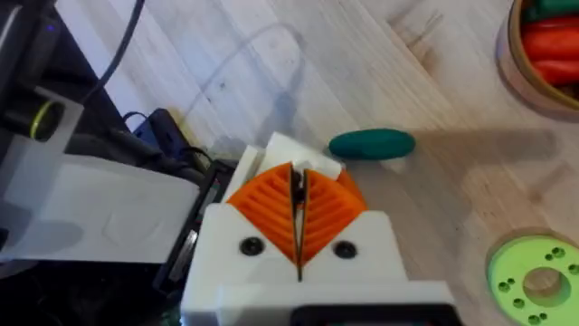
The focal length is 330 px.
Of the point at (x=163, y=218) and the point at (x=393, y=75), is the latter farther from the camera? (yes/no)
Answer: Yes
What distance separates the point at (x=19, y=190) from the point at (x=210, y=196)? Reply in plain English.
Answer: The point at (x=19, y=190) and the point at (x=210, y=196) sit about 3.9 in from each other.
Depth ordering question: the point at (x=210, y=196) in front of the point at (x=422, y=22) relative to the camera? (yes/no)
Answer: Yes
